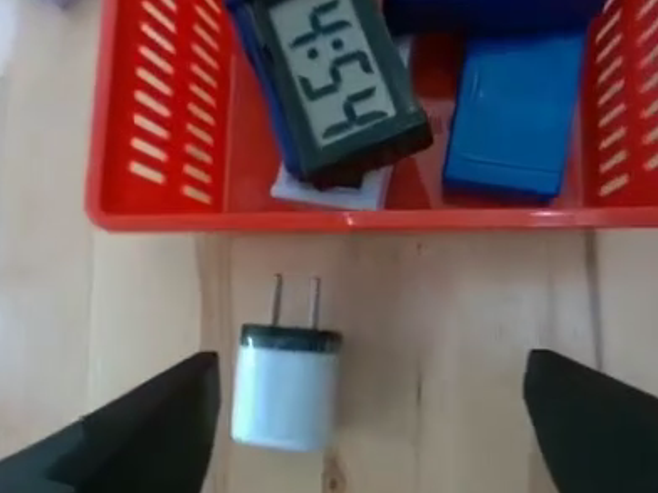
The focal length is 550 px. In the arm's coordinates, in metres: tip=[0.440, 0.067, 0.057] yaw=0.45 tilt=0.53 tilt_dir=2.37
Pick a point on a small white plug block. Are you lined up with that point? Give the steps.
Small white plug block: pixel (286, 384)
Spot straight below the gripper: (400, 365)
Gap right in the picture ≈ -0.029 m
Gap up in the picture ≈ -0.005 m
Picture right, in the arm's axes = (cos(yaw), sin(yaw)) = (cos(0.45), sin(0.45)) = (0.900, 0.435)
Picture up, in the arm's axes = (-sin(yaw), cos(yaw)) = (-0.435, 0.900)
Move = gap right × picture right + gap up × picture up = -0.029 × (0.900, 0.435) + (-0.005) × (-0.435, 0.900) = (-0.024, -0.017) m
Goal = tip + move = (0.440, 0.067) + (-0.024, -0.017) = (0.416, 0.050) m
Length of the move = √((-0.024)² + (-0.017)²) = 0.029 m
Lined up (within 0.02 m)? 0.029 ≥ 0.02, so no
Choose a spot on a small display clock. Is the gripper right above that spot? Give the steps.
Small display clock: pixel (328, 74)
Spot straight below the gripper: (400, 365)
Gap right in the picture ≈ -0.014 m
Gap up in the picture ≈ 0.077 m
Picture right, in the arm's axes = (cos(yaw), sin(yaw)) = (cos(0.45), sin(0.45)) = (0.900, 0.435)
Picture up, in the arm's axes = (-sin(yaw), cos(yaw)) = (-0.435, 0.900)
Move = gap right × picture right + gap up × picture up = -0.014 × (0.900, 0.435) + 0.077 × (-0.435, 0.900) = (-0.046, 0.063) m
Goal = tip + move = (0.440, 0.067) + (-0.046, 0.063) = (0.394, 0.130) m
Length of the move = √((-0.046)² + 0.063²) = 0.078 m
Lined up (within 0.02 m)? 0.078 ≥ 0.02, so no
